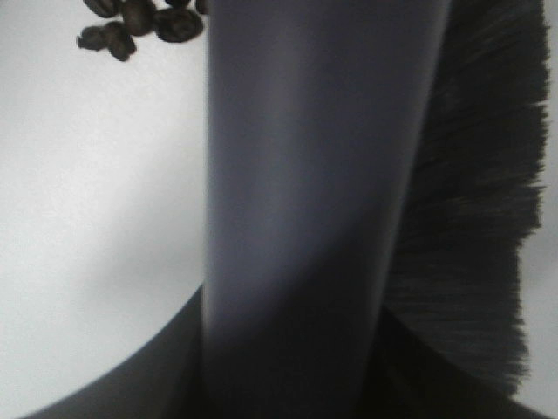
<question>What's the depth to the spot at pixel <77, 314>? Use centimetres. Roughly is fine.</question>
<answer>14 centimetres</answer>
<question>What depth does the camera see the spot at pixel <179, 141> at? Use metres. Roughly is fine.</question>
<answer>0.12 metres</answer>
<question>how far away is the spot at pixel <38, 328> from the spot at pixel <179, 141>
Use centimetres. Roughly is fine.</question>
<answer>8 centimetres</answer>
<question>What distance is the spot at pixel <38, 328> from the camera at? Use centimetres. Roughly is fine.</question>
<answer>14 centimetres</answer>
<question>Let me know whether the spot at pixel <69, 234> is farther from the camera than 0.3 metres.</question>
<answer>Nope</answer>
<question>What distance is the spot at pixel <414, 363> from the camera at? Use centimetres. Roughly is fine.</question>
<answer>8 centimetres</answer>
